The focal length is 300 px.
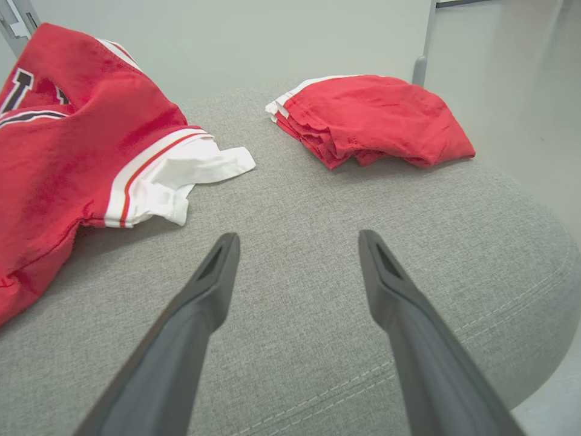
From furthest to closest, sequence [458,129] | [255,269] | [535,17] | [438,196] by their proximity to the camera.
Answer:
[535,17], [458,129], [438,196], [255,269]

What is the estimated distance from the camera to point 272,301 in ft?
0.638

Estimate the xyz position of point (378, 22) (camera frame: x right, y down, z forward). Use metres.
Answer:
(0.244, -0.542, 0.819)

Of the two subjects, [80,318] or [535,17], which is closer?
[80,318]

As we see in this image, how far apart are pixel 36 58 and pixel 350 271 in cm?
27.6

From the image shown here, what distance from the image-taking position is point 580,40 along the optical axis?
187.3 centimetres

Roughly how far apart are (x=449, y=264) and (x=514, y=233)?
65 mm

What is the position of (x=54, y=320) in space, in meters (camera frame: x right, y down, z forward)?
(-0.154, 0.067, 0.189)

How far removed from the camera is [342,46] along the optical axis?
82.7cm

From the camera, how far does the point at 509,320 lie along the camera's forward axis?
0.194m

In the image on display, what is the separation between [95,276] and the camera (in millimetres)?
210

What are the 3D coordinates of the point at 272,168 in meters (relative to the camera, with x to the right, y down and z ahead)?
(-0.018, -0.047, 0.285)

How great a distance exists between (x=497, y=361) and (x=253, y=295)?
0.535ft

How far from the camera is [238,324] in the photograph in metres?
0.186

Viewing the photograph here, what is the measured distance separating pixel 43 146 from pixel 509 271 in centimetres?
32.8

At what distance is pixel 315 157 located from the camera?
0.296m

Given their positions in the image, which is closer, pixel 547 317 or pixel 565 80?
pixel 547 317

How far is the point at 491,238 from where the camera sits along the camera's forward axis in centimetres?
22.4

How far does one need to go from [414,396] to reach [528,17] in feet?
11.166

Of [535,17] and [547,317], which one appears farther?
[535,17]

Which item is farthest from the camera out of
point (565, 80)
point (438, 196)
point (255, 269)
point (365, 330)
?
point (565, 80)

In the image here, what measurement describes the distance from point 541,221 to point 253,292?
0.771 ft

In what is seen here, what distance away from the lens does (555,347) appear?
0.210 m
